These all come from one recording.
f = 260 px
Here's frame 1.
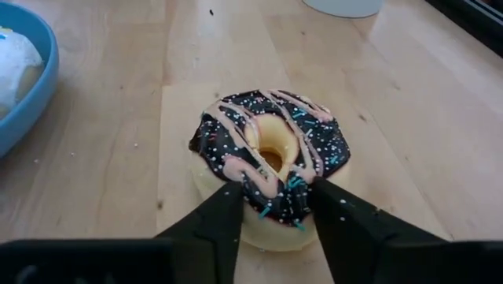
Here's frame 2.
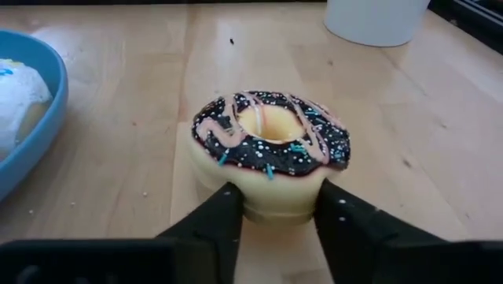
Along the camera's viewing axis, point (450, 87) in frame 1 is 180 millimetres out.
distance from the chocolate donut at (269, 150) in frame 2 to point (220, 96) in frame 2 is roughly 82 millimetres
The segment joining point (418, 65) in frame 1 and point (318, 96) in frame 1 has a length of 96 millimetres.
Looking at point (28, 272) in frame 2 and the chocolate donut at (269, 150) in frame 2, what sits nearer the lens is point (28, 272) in frame 2.
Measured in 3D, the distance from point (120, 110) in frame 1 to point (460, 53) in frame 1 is 261 millimetres.
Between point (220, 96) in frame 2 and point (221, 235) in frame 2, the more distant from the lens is point (220, 96) in frame 2.
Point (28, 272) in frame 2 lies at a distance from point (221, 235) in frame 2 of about 37 millimetres.
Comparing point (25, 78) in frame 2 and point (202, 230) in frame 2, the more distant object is point (25, 78) in frame 2.
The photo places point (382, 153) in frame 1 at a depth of 140 millimetres.
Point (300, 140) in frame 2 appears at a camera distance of 99 millimetres.
